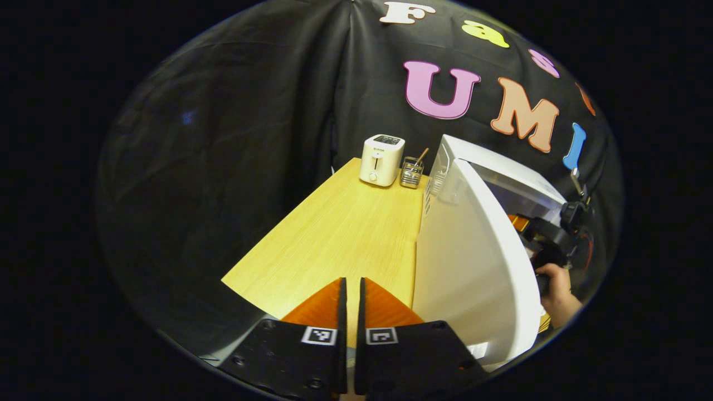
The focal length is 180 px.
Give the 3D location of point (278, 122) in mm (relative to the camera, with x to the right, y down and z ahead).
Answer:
(-232, -281, 450)

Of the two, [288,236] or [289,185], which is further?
[289,185]

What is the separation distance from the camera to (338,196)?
0.53m

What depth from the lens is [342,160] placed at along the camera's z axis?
87.5 centimetres

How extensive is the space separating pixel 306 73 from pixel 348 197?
1.958ft

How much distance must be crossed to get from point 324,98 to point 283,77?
0.998 ft

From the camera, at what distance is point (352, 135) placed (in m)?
0.80

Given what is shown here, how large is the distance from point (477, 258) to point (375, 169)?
491 mm

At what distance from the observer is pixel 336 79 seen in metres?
0.63

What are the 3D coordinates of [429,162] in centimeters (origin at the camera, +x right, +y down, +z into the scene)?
(33.4, -20.9, 73.1)

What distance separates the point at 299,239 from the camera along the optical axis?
1.199ft

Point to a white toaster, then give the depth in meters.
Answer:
(380, 160), 0.557 meters

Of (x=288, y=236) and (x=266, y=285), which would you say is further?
(x=288, y=236)

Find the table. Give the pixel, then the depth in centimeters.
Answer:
(334, 239), 38.3 centimeters

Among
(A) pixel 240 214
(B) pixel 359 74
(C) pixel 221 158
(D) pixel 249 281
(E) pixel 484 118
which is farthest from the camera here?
(B) pixel 359 74

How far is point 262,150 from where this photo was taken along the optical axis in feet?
1.44

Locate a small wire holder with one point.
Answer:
(411, 171)

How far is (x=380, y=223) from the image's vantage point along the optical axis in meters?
0.45

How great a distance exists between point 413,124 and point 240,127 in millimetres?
660

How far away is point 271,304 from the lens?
227 millimetres
